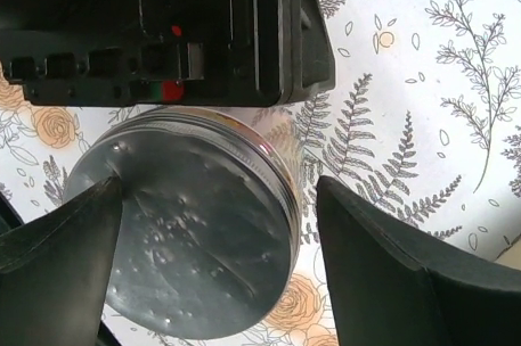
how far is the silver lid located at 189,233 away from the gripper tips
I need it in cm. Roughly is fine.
2cm

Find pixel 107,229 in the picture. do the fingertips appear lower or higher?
higher

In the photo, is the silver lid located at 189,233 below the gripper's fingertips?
yes

